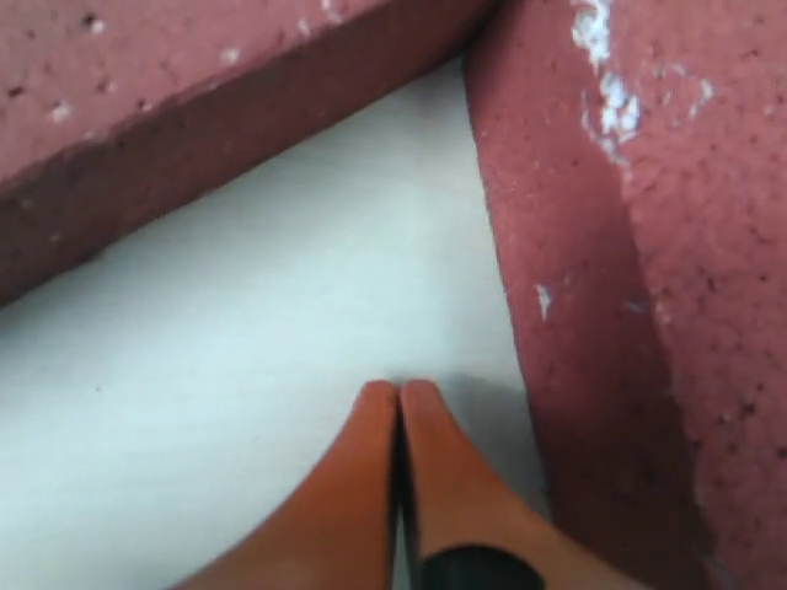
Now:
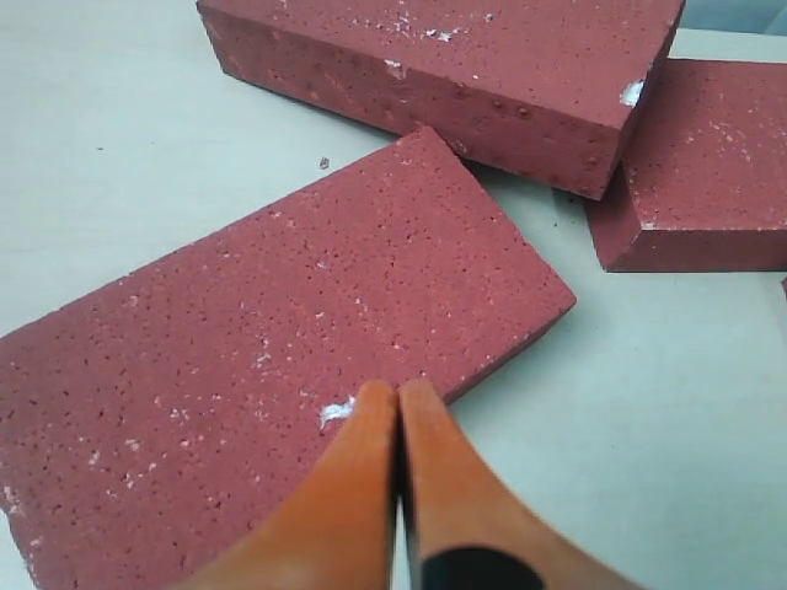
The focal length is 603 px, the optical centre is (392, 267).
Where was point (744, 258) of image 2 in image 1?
out of view
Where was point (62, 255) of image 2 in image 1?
out of view
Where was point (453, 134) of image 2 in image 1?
out of view
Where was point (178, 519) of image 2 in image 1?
out of view
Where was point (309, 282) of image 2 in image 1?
out of view
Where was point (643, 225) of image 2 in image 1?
out of view
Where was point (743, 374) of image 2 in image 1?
out of view
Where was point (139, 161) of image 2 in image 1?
out of view
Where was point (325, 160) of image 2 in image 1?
out of view
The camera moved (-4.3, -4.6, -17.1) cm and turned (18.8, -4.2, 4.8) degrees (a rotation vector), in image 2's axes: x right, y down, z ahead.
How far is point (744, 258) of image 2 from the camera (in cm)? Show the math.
In image 1: out of view, so can't triangulate
Estimated depth ≈ 34.5 cm
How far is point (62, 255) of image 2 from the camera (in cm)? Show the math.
In image 1: out of view, so can't triangulate
Estimated depth ≈ 31.1 cm
